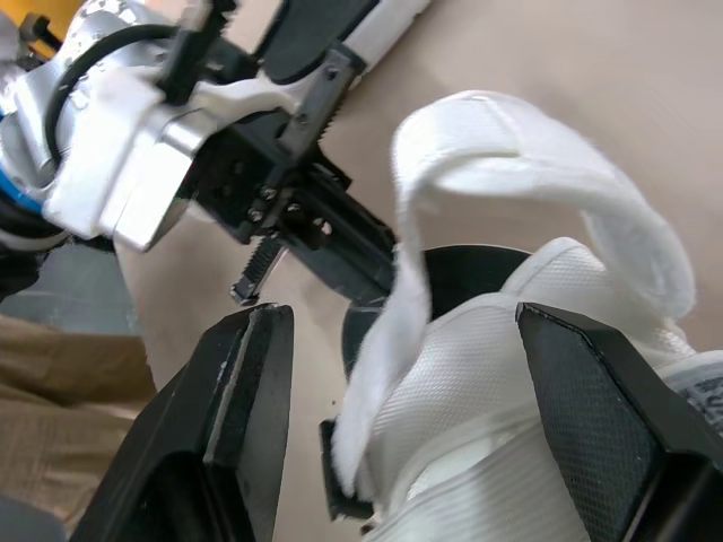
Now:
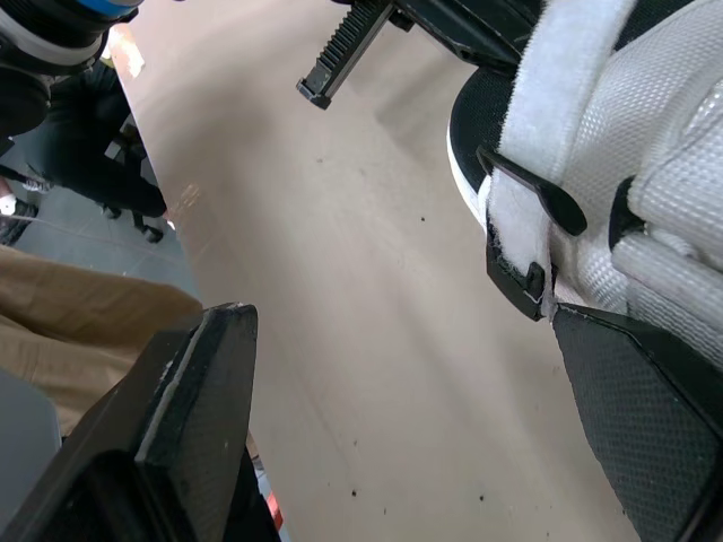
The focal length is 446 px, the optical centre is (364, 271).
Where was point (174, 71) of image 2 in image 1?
hidden
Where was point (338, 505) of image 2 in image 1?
out of view
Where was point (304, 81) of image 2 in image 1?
[235, 288]
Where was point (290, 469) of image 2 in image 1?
out of view
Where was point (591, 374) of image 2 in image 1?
on the gripper
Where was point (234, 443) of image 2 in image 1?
on the gripper
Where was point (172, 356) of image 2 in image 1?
on the gripper
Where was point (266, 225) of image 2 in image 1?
hidden
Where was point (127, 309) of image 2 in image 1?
[136, 367]
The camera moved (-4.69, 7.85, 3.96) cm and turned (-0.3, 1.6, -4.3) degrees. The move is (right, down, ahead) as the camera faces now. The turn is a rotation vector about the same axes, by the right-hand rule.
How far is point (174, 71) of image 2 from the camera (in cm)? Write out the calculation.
Same point in image 1: hidden, so can't triangulate
Estimated depth ≈ 31.0 cm
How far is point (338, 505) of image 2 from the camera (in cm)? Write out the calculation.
Same point in image 1: out of view, so can't triangulate
Estimated depth ≈ 14.8 cm
